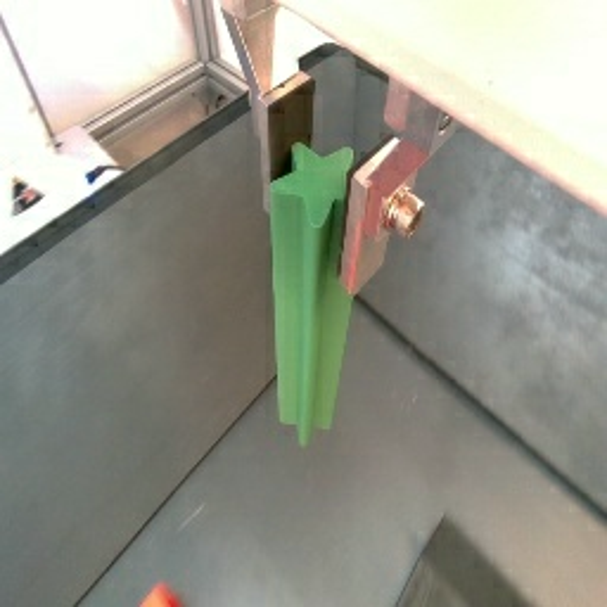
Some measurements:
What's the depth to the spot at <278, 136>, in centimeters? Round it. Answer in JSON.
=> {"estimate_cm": 14}
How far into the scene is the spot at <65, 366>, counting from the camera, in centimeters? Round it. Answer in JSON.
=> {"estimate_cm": 33}
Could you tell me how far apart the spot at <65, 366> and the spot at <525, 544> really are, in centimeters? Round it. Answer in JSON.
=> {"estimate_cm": 45}
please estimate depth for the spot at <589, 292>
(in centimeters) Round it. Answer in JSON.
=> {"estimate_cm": 37}
